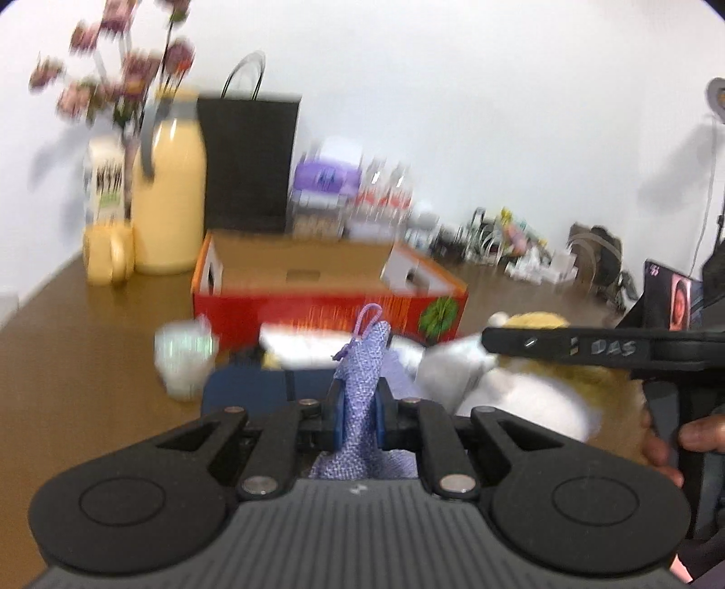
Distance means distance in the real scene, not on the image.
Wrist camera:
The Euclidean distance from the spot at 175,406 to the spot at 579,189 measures 1.406 meters.
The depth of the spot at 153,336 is 0.341 meters.
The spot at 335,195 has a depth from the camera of 0.671 meters.
